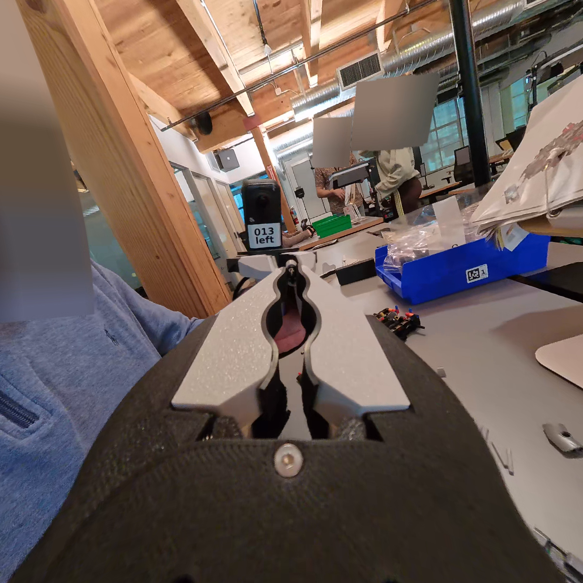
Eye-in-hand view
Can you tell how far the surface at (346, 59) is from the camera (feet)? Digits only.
13.2
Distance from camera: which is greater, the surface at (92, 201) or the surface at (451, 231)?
surface at (92, 201)
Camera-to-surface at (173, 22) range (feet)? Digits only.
8.9
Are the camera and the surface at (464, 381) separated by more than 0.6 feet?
Yes
